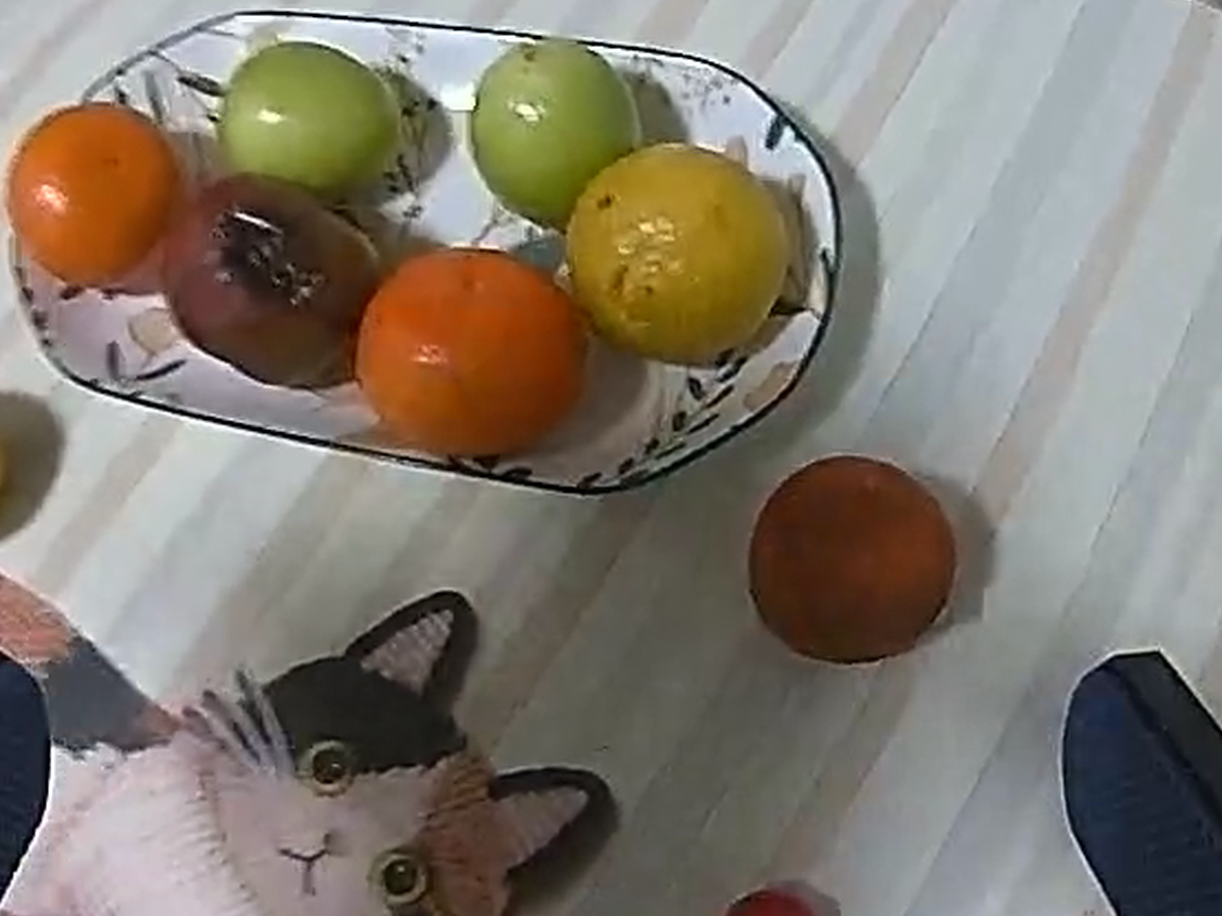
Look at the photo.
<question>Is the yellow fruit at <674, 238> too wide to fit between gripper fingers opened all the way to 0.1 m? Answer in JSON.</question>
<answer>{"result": false}</answer>
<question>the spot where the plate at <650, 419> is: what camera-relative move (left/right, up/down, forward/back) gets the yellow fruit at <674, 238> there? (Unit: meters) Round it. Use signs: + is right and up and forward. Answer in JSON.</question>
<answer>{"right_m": 0.00, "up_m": -0.05, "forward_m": 0.03}</answer>
